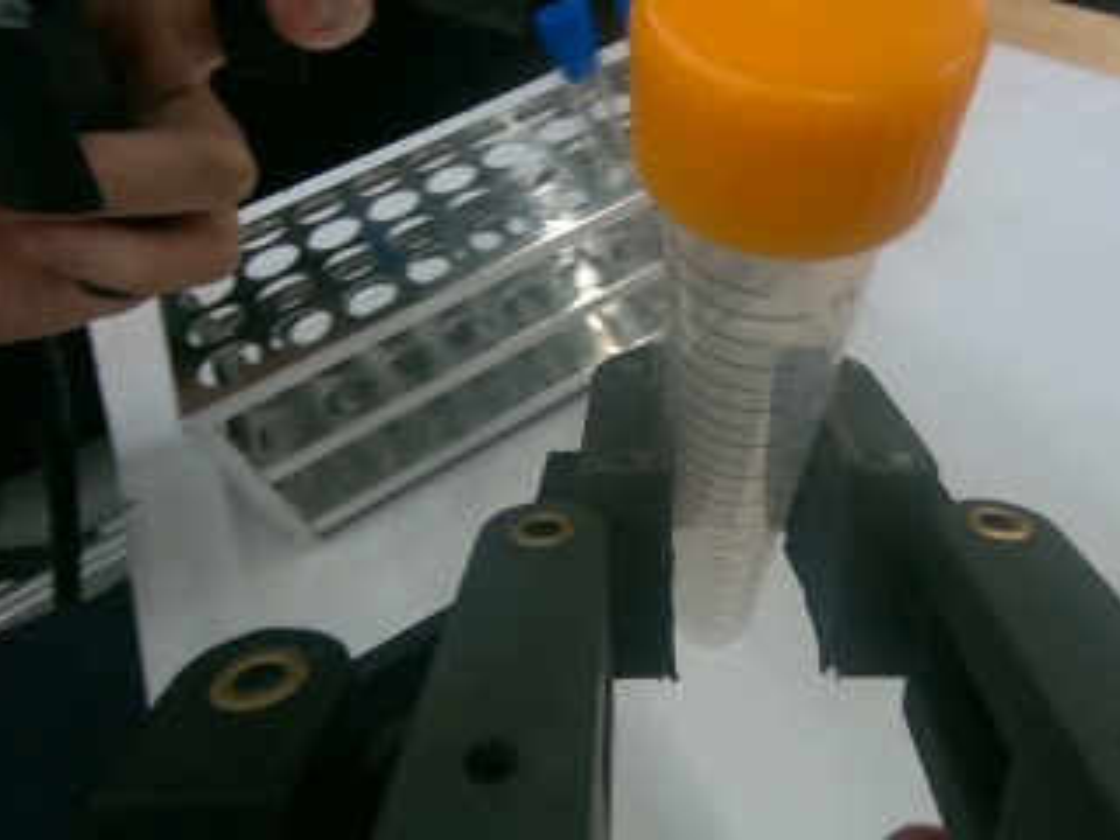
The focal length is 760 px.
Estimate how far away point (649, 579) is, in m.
0.08
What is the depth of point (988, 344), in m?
0.28
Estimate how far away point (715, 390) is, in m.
0.07
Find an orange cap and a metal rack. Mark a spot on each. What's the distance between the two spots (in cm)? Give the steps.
Orange cap: pixel (799, 96), depth ~ 4.3 cm
Metal rack: pixel (442, 285), depth ~ 23.9 cm
Offset in the image plane ~ 8.3 cm
Depth offset = 23.9 - 4.3 = 19.6 cm
Total distance = sqrt(offset in the image plane**2 + depth offset**2) = sqrt(8.3**2 + 19.6**2) = 21.3 cm
